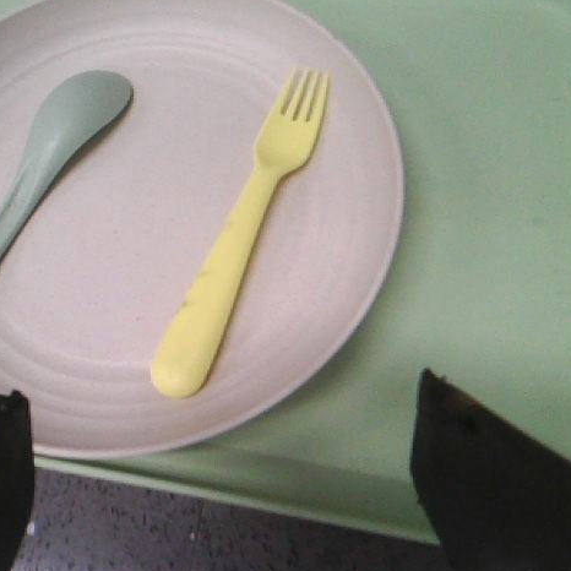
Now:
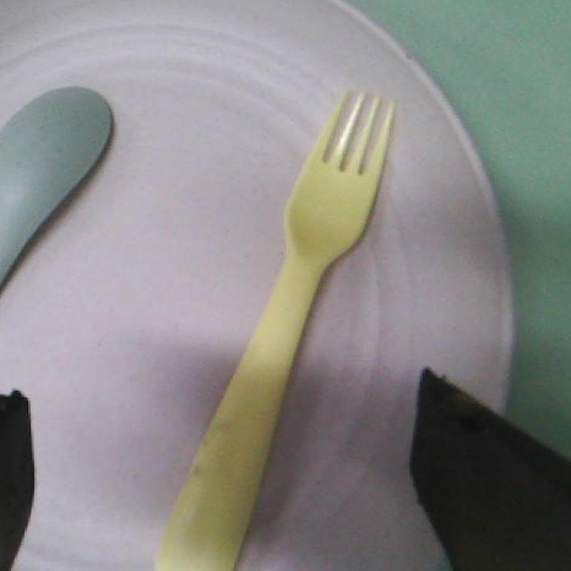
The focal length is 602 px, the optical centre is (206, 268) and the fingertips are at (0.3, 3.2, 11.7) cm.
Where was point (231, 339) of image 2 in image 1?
[212, 227]
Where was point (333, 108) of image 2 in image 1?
[287, 80]
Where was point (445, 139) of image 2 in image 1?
[365, 99]
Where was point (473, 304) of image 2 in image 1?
[381, 203]
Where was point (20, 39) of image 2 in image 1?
[68, 39]
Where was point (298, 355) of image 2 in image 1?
[260, 237]
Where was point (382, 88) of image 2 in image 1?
[321, 64]
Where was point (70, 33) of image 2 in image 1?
[105, 36]
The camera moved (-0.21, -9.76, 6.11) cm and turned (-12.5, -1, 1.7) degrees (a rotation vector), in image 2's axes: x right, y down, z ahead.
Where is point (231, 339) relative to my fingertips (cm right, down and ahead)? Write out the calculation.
In image 1: (212, 227)
Lens distortion: small
With the camera's turn undone = (212, 227) rotated by (12.5, 1, -1.7) degrees = (220, 91)
Parallax in y = 91 - 339 = -248 px
Pixels from centre = 91 - 268 = -177 px
Depth = (focal length × move down - pixels from centre × move ahead) / parallax = (602 × (-9.76) - (-177) × 6.11) / (-248) = (-5875.52 - (-1081.47)) / (-248) = -4794.05 / (-248) = 19.3 cm
Right of the camera = (x - centre x) × depth / focal length = (231 - 206) × 19.3 / 602 = 0.8 cm
Down from the camera = (y - centre y) × depth / focal length = (339 - 268) × 19.3 / 602 = 2.3 cm
Offset = (right, down, depth) - fingertips = (0.8, 2.3, 19.3) - (0.3, 3.2, 11.7) = (0.5, -0.9, 7.6) cm
Between the fingers? no
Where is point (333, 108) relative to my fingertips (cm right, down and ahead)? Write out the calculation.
In image 1: (287, 80)
Lens distortion: small
With the camera's turn undone = (287, 80) rotated by (12.5, 1, -1.7) degrees = (298, -81)
Parallax in y = -81 - 108 = -189 px
Pixels from centre = -81 - 268 = -349 px
Depth = (focal length × move down - pixels from centre × move ahead) / parallax = (602 × (-9.76) - (-349) × 6.11) / (-189) = (-5875.52 - (-2132.39)) / (-189) = -3743.13 / (-189) = 19.8 cm
Right of the camera = (x - centre x) × depth / focal length = (333 - 206) × 19.8 / 602 = 4.2 cm
Down from the camera = (y - centre y) × depth / focal length = (108 - 268) × 19.8 / 602 = -5.3 cm
Offset = (right, down, depth) - fingertips = (4.2, -5.3, 19.8) - (0.3, 3.2, 11.7) = (3.9, -8.5, 8.1) cm
Between the fingers? no
